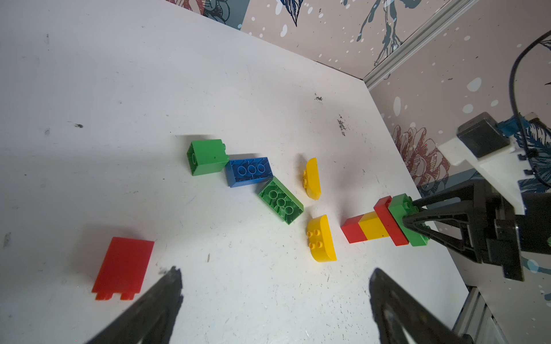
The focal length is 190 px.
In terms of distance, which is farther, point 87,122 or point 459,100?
point 459,100

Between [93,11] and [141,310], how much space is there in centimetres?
37.4

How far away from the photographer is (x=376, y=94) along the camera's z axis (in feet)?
2.559

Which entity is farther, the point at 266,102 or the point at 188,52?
the point at 266,102

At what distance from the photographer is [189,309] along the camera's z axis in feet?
0.640

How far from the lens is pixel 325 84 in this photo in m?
0.560

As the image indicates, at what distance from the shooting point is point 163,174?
0.231m

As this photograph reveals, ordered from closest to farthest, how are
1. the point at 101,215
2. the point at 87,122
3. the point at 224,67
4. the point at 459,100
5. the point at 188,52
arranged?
1. the point at 101,215
2. the point at 87,122
3. the point at 188,52
4. the point at 224,67
5. the point at 459,100

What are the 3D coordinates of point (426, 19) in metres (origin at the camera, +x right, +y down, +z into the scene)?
(0.482, -0.442, 0.609)

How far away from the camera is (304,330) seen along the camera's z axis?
0.249 m

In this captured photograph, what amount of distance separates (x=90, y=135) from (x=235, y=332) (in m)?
0.252

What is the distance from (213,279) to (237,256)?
0.035m

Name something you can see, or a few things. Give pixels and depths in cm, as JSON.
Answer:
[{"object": "loose red brick", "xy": [123, 265], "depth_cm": 15.8}, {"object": "long green brick", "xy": [280, 200], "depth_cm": 28.7}, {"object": "square green block", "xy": [207, 156], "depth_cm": 23.6}, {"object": "counter", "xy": [119, 89], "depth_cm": 24.2}, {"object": "blue brick", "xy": [248, 170], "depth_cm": 27.4}]

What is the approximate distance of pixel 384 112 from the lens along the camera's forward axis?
758 millimetres

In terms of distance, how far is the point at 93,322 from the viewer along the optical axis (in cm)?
15.8

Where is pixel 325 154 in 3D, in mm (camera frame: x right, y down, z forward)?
(111, -27, 425)

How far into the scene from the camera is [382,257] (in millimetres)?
392
